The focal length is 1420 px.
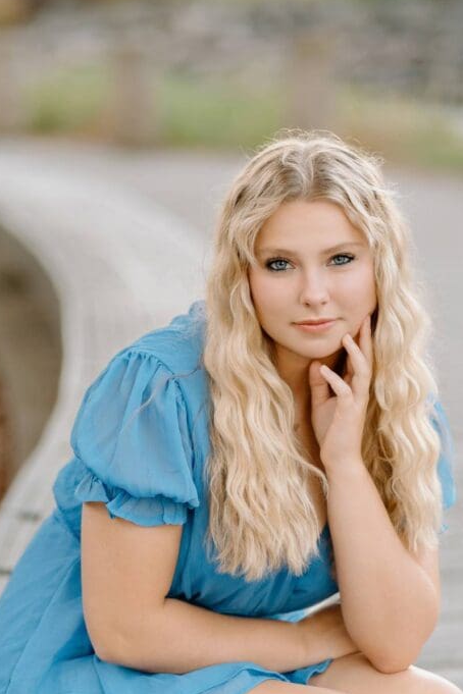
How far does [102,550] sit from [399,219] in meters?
0.74

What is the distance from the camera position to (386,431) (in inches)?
96.5

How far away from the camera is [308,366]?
2.49m

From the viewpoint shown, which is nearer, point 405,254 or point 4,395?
point 405,254

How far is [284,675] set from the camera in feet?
8.03

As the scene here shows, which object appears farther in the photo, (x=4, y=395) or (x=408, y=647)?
(x=4, y=395)

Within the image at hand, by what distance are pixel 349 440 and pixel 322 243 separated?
1.11ft

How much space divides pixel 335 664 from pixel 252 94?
16.4 meters

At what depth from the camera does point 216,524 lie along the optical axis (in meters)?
2.34

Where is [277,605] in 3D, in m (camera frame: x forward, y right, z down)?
(2.56, 0.08, 0.47)

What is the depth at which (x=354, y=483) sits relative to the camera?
2.38 metres

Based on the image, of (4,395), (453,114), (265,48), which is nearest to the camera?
(4,395)

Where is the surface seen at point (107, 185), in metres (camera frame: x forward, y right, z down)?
(12.14, -1.05, -1.37)

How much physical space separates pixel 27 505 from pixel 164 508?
1.74m

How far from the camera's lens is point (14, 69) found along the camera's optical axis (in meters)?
18.2

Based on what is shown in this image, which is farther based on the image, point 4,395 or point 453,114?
point 453,114

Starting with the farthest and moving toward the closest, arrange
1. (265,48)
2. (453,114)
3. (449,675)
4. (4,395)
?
(265,48) → (453,114) → (4,395) → (449,675)

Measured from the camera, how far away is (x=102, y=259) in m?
7.55

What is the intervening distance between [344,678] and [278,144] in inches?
36.0

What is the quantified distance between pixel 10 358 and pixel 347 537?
6.01m

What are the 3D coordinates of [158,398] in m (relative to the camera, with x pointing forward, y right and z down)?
(2.27, -0.12, 0.08)

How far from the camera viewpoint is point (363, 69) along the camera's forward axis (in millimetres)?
22872

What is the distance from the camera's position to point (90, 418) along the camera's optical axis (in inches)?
90.6
